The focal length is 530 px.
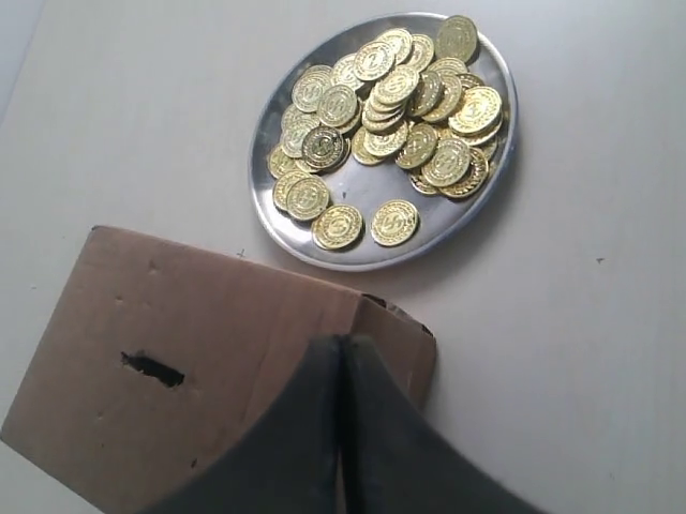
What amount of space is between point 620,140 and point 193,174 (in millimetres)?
324

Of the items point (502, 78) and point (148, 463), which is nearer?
point (148, 463)

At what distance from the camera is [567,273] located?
11.75 inches

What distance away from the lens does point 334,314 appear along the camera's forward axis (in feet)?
0.77

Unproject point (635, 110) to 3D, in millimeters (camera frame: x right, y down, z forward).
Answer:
(173, -72, 313)

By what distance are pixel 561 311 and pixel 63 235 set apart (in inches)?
17.23

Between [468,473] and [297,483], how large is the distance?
22 mm

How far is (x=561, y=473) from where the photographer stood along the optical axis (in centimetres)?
26.8

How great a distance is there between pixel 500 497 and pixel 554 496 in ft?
0.80

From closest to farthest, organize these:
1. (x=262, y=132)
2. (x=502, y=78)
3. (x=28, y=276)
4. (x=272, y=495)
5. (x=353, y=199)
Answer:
(x=272, y=495) → (x=502, y=78) → (x=353, y=199) → (x=262, y=132) → (x=28, y=276)

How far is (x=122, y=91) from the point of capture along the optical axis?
0.54 metres

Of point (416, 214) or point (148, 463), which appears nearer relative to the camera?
point (148, 463)

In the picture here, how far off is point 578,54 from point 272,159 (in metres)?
0.23

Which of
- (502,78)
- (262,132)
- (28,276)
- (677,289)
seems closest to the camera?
(677,289)

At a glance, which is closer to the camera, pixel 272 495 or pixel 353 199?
pixel 272 495

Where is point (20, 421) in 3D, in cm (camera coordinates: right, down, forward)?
(-17.6, 10.3, 29.2)

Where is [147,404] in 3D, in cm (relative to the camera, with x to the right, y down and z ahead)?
(-9.5, 8.4, 26.1)

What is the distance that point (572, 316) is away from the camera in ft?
0.95

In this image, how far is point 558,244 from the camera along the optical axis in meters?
0.31

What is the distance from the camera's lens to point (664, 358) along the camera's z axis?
0.873 ft

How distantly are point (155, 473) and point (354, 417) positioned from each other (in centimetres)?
20.0

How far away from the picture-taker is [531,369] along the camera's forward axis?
0.952 ft

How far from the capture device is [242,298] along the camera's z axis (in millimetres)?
258
